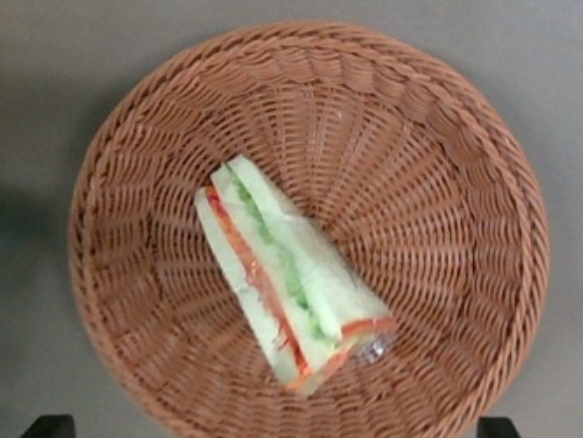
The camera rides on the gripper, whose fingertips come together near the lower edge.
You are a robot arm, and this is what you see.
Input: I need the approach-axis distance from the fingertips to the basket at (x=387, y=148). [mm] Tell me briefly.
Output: 279 mm ahead.
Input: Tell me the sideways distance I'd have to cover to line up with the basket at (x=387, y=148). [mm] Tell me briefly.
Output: About 49 mm to the right, I think.
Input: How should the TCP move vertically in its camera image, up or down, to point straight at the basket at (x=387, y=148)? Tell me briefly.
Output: Up from the camera's view.
